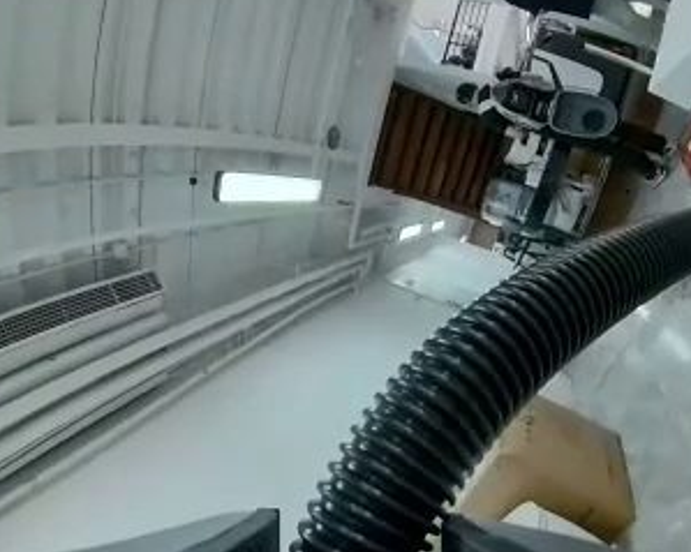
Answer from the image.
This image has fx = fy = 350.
Input: Can the camera see the hose right now?
Output: Yes.
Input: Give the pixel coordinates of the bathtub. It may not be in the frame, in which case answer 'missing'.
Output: missing
